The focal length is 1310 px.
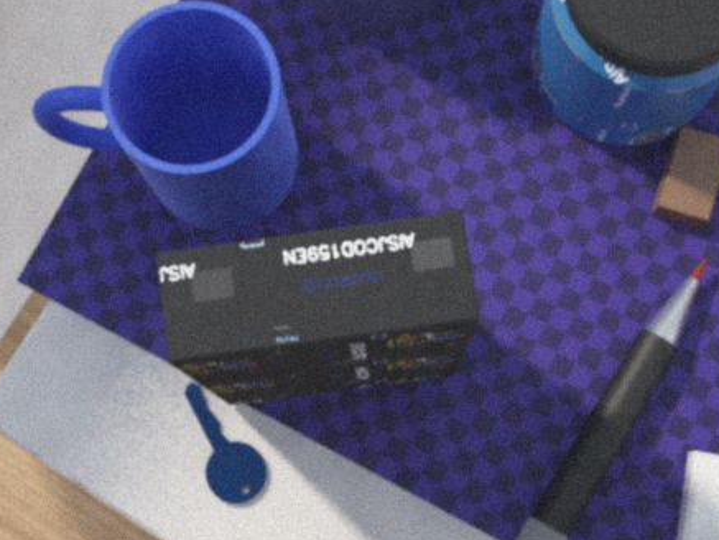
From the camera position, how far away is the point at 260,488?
556 millimetres

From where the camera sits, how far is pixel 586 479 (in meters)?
0.537

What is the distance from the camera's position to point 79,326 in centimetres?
57.4

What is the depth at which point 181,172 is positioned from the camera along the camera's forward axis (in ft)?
1.576

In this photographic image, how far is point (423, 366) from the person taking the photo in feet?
1.680

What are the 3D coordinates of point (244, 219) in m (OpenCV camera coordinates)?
(-0.050, -0.022, 0.565)

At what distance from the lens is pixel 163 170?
0.481 metres

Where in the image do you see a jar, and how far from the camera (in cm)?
(649, 10), 48.8 cm

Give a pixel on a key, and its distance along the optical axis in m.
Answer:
(227,456), 0.559 m

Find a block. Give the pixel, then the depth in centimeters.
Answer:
[691,176], 56.1 centimeters

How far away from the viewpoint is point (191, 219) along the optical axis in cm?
56.5

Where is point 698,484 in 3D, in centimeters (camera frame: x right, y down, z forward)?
(13.8, 8.7, 53.9)

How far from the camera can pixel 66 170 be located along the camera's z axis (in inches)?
52.58

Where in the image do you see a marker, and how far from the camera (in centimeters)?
[607,428], 54.1 centimeters

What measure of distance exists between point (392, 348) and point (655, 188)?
189 millimetres
